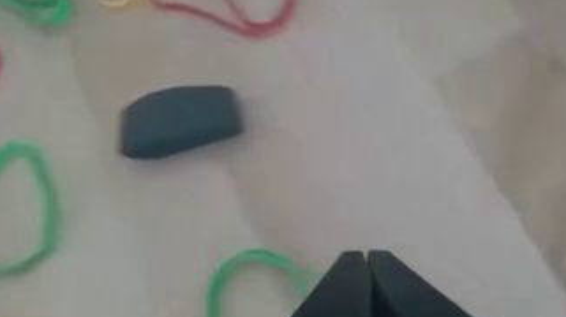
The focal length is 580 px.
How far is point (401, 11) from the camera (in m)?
0.250
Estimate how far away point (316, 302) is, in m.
0.083
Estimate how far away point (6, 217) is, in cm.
25.7
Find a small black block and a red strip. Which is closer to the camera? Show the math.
Small black block: at (184, 117), depth ≈ 23.5 cm
Red strip: at (242, 25), depth ≈ 26.4 cm
Depths: 23.5 < 26.4
Closer: small black block
